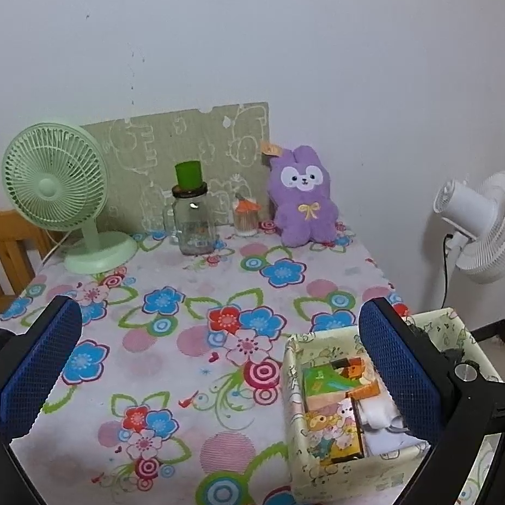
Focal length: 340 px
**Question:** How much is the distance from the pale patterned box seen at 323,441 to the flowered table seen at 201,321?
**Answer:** about 29 cm

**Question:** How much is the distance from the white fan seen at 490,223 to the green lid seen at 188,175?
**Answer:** about 70 cm

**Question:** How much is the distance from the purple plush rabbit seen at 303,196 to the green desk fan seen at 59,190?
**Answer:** about 47 cm

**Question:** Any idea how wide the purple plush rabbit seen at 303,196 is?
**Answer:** about 13 cm

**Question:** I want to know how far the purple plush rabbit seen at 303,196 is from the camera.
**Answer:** about 66 cm

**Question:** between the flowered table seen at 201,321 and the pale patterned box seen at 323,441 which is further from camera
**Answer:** the flowered table

